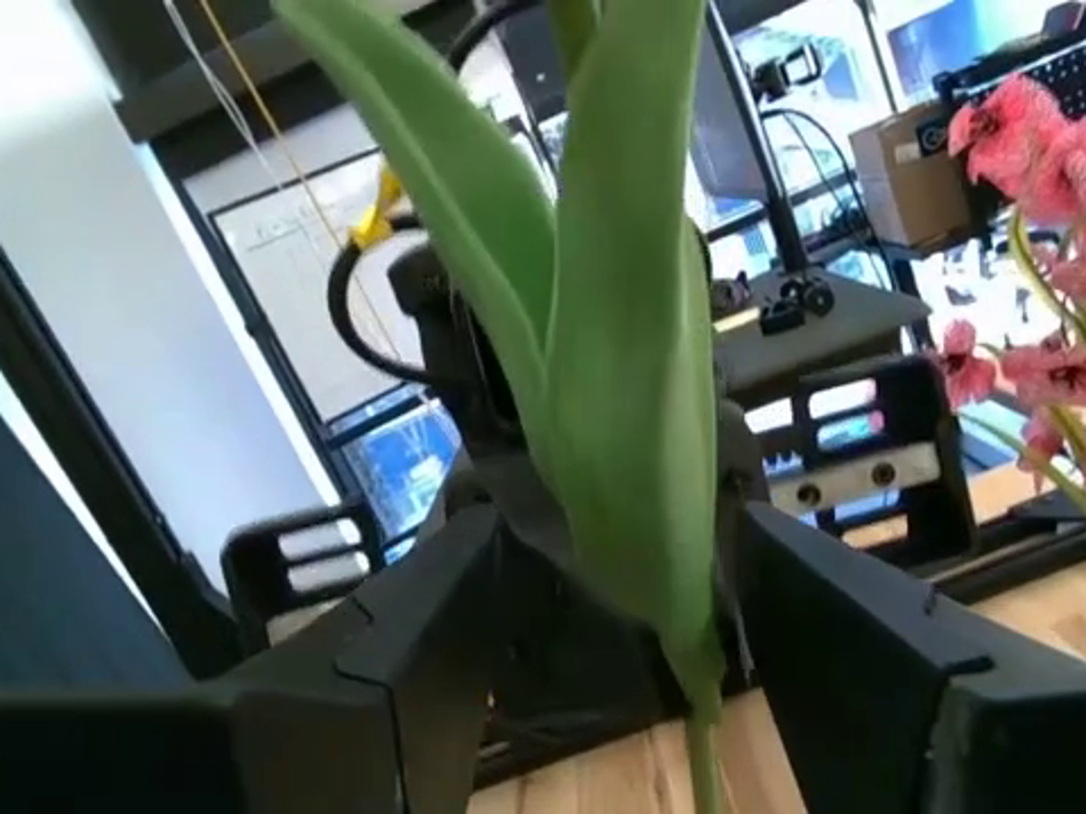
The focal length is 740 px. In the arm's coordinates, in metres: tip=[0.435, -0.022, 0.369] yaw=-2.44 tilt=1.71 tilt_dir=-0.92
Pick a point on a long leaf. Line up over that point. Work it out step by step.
Long leaf: pixel (462, 168)
Spot straight below the gripper: (630, 531)
Error right in the picture ≈ -0.002 m
Error up in the picture ≈ -0.005 m (measured in the arm's xy plane; from this camera angle, the point appears above the landing spot)
Picture right, in the arm's axes = (cos(yaw), sin(yaw)) = (cos(-2.44), sin(-2.44)) = (-0.764, -0.645)
Picture up, in the arm's axes = (-sin(yaw), cos(yaw)) = (0.645, -0.764)
Move = error right × picture right + error up × picture up = -0.002 × (-0.764, -0.645) + (-0.005) × (0.645, -0.764) = (-0.002, 0.005) m
Goal = tip + move = (0.435, -0.022) + (-0.002, 0.005) = (0.433, -0.017) m
Distance to move = √((-0.002)² + 0.005²) = 0.005 m
Lined up already (within 0.02 m)? 0.005 < 0.02, so yes
